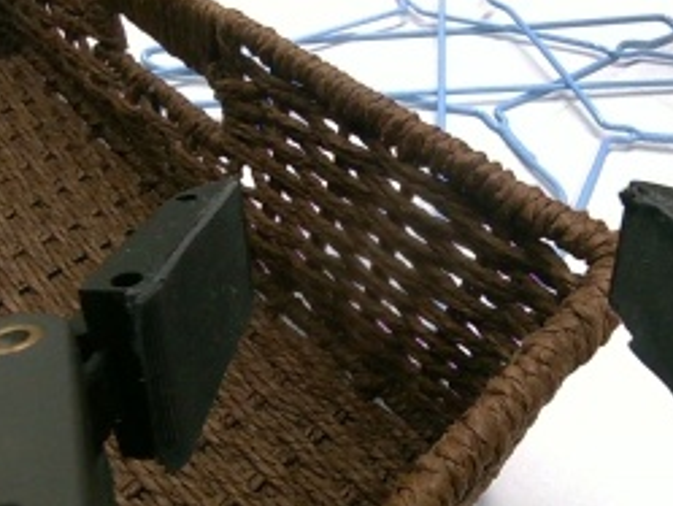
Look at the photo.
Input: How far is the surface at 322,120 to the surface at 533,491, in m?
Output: About 0.147 m.
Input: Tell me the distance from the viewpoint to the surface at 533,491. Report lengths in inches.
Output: It's about 7.9 in away.
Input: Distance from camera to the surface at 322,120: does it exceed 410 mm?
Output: no
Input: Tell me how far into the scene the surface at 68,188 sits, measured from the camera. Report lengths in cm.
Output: It's 29.4 cm away.
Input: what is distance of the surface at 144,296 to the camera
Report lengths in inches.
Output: 3.0 in, roughly.
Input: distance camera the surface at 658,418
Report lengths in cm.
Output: About 22.1 cm from the camera.
